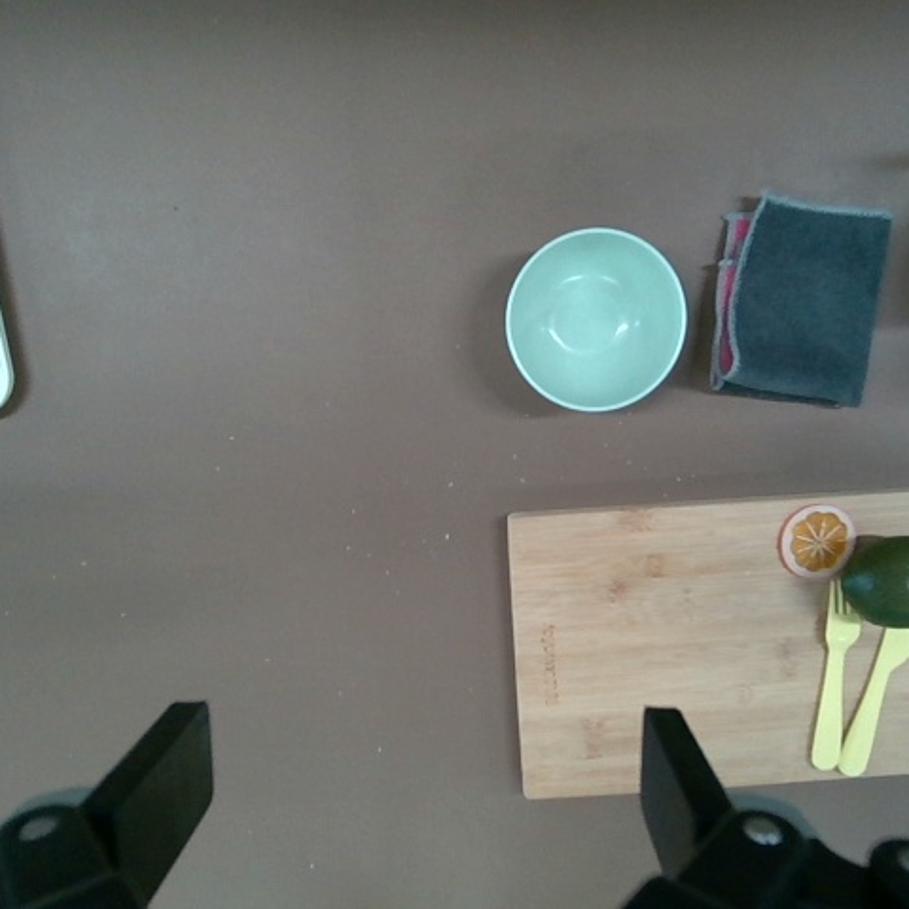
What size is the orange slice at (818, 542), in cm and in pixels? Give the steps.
Physical span ≈ 5.7 cm
Edges: (818, 504), (818, 578)
Span in pixels = 578 - 504 = 74 px
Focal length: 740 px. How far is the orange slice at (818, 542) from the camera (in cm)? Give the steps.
Depth = focal length * physical span / span in pixels = 740 * 5.7 / 74 = 57.0 cm
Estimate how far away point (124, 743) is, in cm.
60.1
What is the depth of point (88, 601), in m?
0.579
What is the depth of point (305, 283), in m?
0.535
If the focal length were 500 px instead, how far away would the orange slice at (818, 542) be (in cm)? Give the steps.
Depth = focal length * physical span / span in pixels = 500 * 5.7 / 74 = 38.5 cm
